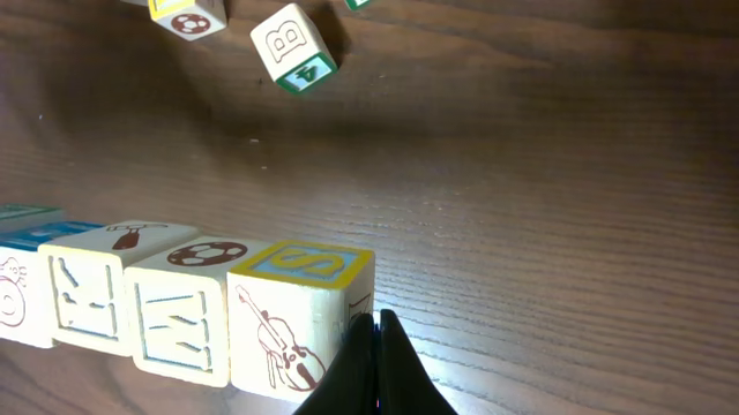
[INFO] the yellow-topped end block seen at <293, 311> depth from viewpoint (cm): 8.5
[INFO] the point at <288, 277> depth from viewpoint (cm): 8.8
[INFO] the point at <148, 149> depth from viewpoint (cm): 24.4
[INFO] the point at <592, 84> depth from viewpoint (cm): 18.2
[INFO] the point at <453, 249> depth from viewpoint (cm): 19.9
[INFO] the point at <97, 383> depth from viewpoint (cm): 26.0
